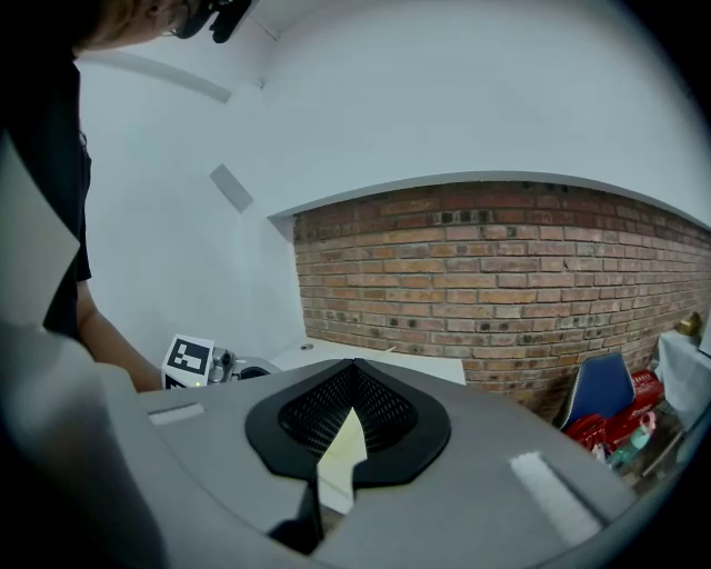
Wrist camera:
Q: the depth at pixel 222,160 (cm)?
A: Approximately 49 cm.
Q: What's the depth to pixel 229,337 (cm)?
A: The depth is 68 cm.
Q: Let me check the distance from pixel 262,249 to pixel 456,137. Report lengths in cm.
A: Roughly 86 cm.
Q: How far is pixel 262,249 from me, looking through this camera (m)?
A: Maybe 0.72 m.
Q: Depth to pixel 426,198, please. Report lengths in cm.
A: 57 cm from the camera.
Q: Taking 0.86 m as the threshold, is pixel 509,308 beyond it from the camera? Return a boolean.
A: False
